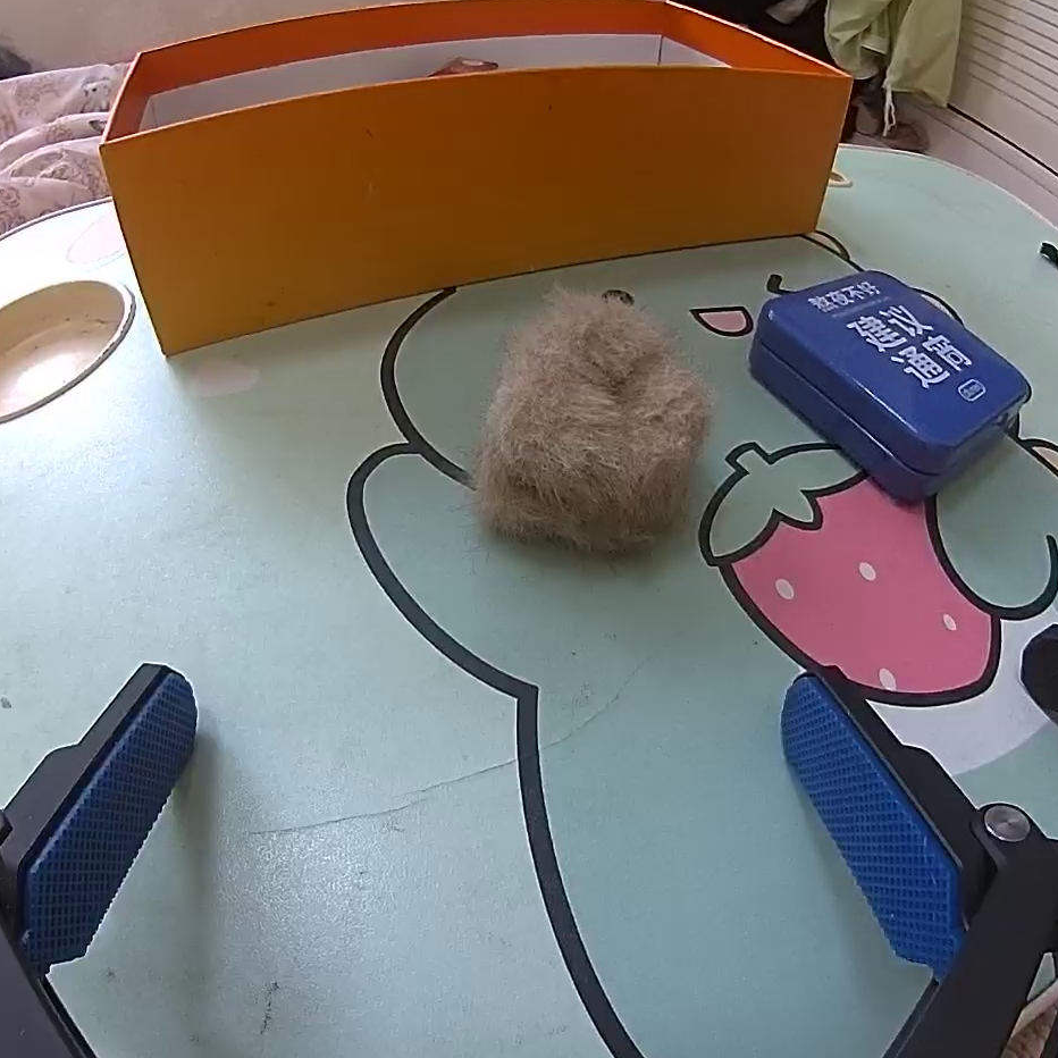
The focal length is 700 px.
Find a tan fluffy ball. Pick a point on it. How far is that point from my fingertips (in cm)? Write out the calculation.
Where the fingertips would meet: at (485, 657), depth ≈ 13.1 cm
Tan fluffy ball: at (592, 439), depth ≈ 12.0 cm
Forward = object depth - fingertip depth = 12.0 - 13.1 = -1.1 cm
Right of the fingertips ≈ 1.9 cm
Down from the fingertips ≈ -4.1 cm
Straight-line distance = √(forward² + right² + down²) = √((-1.1)² + 1.9² + (-4.1)²) = 4.7 cm
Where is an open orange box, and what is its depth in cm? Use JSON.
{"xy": [477, 190], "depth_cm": 17.9}
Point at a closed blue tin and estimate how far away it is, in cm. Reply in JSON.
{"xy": [888, 377], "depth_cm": 14.7}
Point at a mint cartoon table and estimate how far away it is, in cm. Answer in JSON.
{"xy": [216, 621], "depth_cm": 12.7}
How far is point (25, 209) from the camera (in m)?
0.433
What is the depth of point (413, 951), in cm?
8.6
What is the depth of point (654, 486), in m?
0.120
